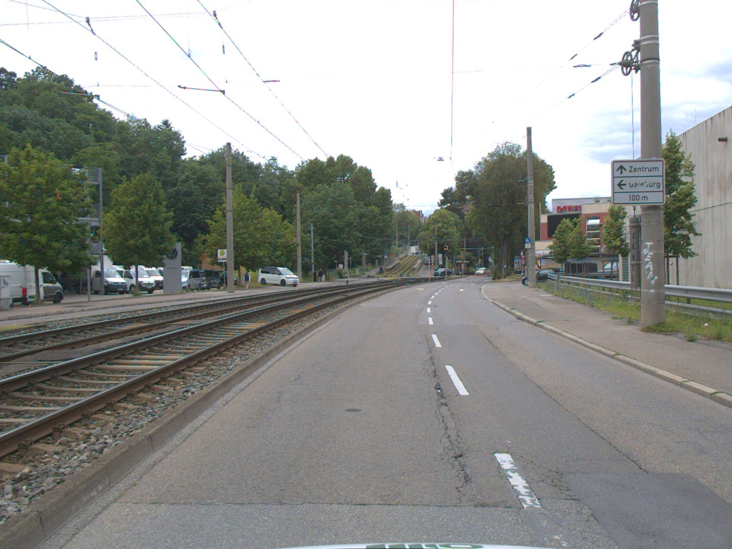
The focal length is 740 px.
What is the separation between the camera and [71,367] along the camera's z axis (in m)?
10.9

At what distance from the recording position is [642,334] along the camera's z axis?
1613cm

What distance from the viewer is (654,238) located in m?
25.3

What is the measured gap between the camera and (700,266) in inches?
1303

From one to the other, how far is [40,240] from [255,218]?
1495 inches

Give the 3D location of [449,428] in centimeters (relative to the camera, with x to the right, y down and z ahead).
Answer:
(83, 147, 741)

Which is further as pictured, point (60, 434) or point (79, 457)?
point (60, 434)

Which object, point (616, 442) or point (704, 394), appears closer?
point (616, 442)

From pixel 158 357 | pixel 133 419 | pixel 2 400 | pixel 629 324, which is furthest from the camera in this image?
pixel 629 324

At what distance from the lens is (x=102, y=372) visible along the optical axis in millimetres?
11437

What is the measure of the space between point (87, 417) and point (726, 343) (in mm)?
11485

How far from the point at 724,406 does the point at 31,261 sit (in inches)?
1393

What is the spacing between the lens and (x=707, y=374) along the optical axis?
10399mm

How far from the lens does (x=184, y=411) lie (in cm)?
722

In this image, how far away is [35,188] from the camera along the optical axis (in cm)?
3691

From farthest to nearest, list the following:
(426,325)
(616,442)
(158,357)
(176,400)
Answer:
1. (426,325)
2. (158,357)
3. (176,400)
4. (616,442)

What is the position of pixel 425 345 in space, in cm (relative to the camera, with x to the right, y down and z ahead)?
(126, 142, 1556)

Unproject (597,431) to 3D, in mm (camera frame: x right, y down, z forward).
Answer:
(2327, 1503, 7367)

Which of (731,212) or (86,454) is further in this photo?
(731,212)

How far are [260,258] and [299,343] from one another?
5836 cm

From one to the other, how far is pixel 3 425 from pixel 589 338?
12.0 meters

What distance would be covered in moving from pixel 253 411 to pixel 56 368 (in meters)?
4.95

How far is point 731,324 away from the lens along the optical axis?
15.4 meters
